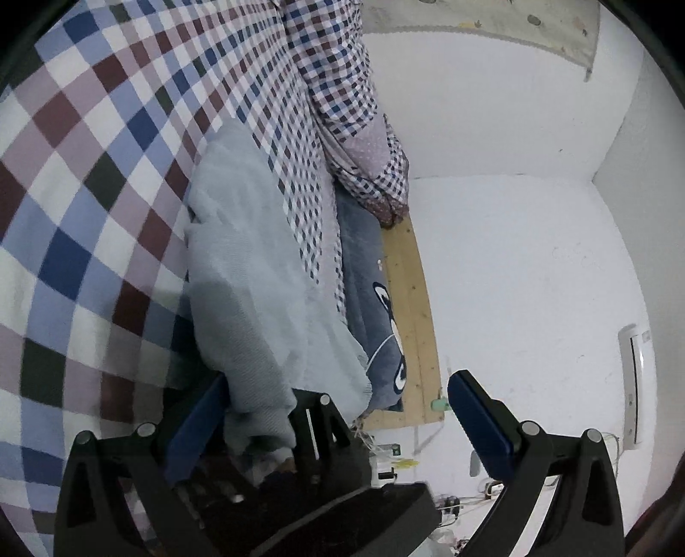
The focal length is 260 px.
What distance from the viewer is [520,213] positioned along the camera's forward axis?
1.428 meters

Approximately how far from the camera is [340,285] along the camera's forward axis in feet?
3.201

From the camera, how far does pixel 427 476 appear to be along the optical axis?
1.026 meters

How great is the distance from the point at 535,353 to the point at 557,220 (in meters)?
1.047

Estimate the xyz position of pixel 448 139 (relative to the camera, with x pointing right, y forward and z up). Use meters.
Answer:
(0.692, 1.318, 0.967)

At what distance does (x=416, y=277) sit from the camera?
1.372m

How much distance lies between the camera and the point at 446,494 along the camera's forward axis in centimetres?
96.2

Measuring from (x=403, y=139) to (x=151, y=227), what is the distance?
62.31 inches

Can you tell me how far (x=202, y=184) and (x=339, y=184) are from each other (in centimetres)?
113.5

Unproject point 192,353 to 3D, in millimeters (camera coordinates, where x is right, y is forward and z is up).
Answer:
(-104, 163, -43)

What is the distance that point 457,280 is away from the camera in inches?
53.06

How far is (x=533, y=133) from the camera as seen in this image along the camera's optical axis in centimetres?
112.0

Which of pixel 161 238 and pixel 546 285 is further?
pixel 546 285

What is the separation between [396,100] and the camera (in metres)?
1.084

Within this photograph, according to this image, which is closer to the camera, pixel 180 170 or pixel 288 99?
pixel 180 170

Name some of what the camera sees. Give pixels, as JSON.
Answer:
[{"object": "grey knit garment", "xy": [251, 274]}, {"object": "checked bedspread", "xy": [86, 206]}]

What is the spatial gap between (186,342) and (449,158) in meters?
1.839

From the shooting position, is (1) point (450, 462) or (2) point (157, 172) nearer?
(2) point (157, 172)
